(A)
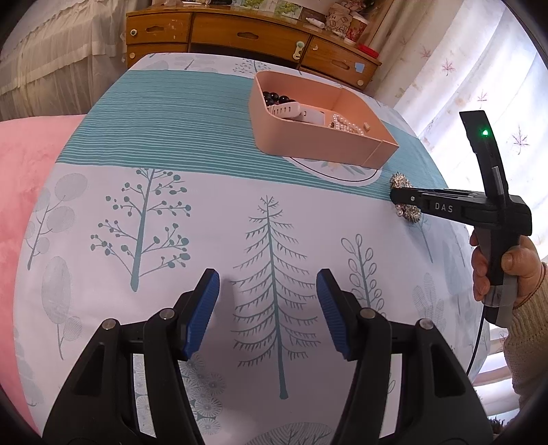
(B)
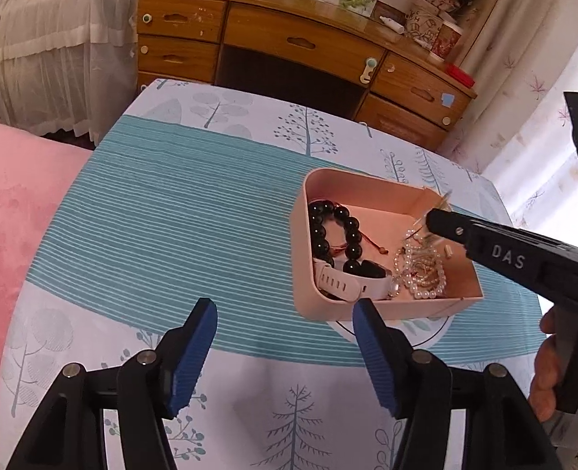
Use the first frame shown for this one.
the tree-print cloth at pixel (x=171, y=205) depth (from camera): 15 centimeters
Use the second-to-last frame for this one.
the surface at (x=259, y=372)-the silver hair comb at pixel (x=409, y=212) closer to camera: The surface at (x=259, y=372)
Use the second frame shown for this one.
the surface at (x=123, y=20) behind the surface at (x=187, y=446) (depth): 50 centimeters
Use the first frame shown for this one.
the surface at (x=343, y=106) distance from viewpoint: 30 centimeters
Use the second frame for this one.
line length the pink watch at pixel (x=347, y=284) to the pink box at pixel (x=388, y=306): 5 centimeters
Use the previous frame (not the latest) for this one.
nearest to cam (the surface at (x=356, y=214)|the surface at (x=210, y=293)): The surface at (x=210, y=293)
